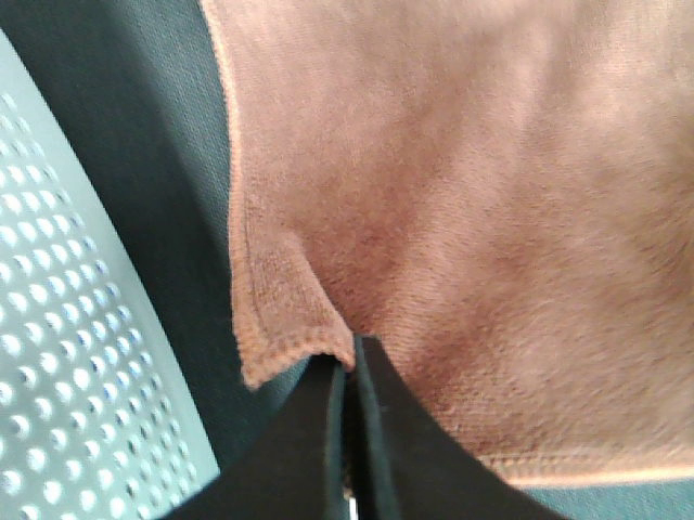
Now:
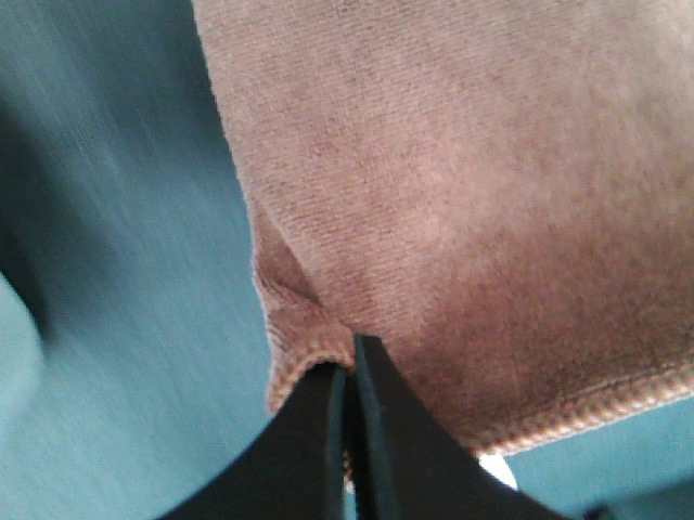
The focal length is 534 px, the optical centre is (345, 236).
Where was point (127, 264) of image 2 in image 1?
out of view
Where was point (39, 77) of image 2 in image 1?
hidden
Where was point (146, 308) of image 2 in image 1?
out of view
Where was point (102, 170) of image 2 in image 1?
hidden
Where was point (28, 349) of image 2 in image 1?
out of view
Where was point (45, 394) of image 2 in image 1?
out of view
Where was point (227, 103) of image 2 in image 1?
hidden
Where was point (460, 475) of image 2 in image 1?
on the gripper
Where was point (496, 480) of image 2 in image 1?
on the gripper
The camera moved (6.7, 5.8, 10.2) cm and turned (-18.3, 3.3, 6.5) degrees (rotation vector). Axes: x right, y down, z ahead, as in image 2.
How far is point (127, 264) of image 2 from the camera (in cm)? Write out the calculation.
Match in image 1: out of view, so can't triangulate
Estimated depth ≈ 19.8 cm
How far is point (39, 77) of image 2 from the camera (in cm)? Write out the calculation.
Match in image 1: hidden, so can't triangulate
Estimated depth ≈ 16.7 cm
